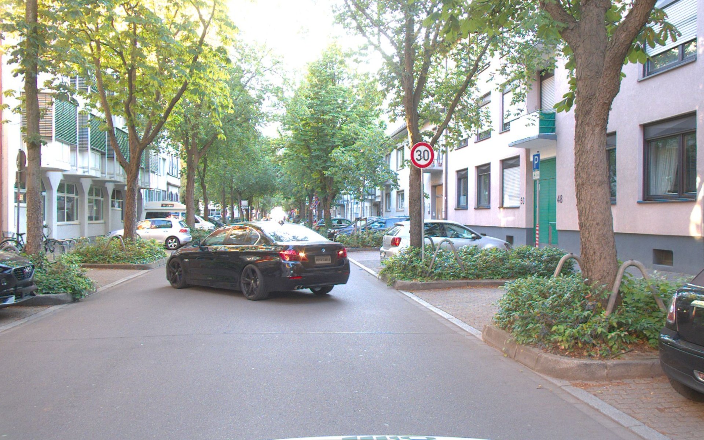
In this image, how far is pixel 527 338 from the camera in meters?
6.60

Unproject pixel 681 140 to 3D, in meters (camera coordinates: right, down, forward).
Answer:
(8.84, -1.97, 16.16)

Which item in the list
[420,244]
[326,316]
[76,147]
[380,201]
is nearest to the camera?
[326,316]

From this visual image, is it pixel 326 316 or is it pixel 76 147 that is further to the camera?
pixel 76 147

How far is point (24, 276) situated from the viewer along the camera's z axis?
975 cm

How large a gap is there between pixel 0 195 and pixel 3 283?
16.5 metres

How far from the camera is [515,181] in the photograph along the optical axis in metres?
23.9

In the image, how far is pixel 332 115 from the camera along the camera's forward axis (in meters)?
36.3

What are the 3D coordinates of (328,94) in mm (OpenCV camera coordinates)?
(-1864, -7456, 38001)

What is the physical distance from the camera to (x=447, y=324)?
895 centimetres

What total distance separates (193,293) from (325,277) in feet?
10.5

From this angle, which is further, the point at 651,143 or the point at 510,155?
the point at 510,155

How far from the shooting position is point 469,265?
13.7 meters

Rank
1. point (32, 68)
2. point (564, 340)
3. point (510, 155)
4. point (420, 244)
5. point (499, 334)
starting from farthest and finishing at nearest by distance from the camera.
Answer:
point (510, 155), point (420, 244), point (32, 68), point (499, 334), point (564, 340)

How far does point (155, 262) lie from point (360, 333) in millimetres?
12645

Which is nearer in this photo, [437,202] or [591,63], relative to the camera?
[591,63]

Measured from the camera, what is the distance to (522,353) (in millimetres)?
6616

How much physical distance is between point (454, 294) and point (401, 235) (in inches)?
186

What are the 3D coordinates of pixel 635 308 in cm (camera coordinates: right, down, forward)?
(323, 102, 689)

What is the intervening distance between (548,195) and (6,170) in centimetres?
2075

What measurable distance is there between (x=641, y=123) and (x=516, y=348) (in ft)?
35.8

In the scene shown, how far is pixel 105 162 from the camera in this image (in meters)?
33.9

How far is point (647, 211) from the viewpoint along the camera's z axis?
15063 millimetres
